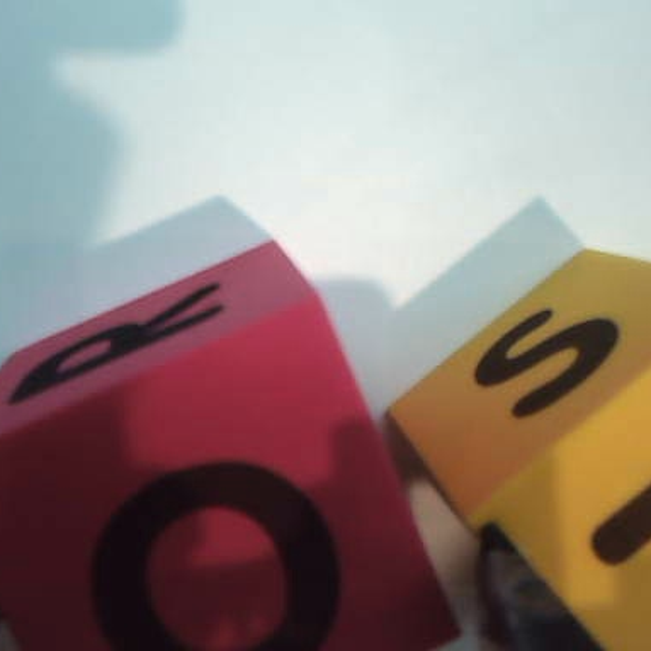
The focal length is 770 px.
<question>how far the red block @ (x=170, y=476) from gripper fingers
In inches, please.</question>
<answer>0.5in</answer>
